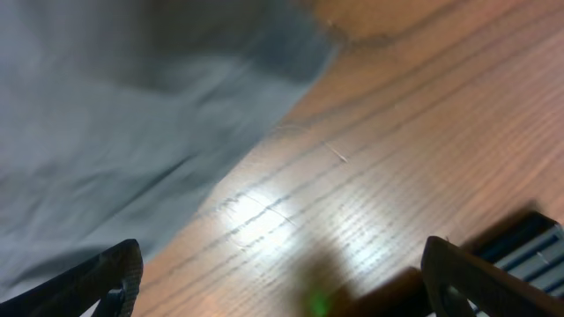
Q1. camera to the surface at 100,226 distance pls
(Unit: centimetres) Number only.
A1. 20.6

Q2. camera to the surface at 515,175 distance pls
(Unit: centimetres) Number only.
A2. 21.2

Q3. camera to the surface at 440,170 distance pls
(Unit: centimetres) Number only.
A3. 20.7

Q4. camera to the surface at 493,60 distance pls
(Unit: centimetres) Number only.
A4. 18.8

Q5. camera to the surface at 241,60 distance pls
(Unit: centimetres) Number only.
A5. 18.0

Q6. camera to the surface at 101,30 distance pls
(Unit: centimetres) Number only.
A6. 17.1

